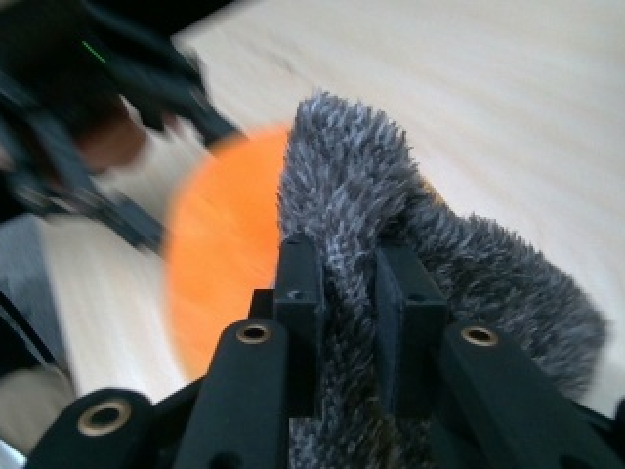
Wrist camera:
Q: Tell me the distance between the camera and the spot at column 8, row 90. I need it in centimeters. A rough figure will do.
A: 18 cm
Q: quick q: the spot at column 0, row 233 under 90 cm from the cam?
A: no
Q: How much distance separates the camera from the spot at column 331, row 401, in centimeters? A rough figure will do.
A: 9 cm
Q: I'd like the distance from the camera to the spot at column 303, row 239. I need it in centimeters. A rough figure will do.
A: 10 cm
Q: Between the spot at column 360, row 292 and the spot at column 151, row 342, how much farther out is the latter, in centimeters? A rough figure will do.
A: 15 cm
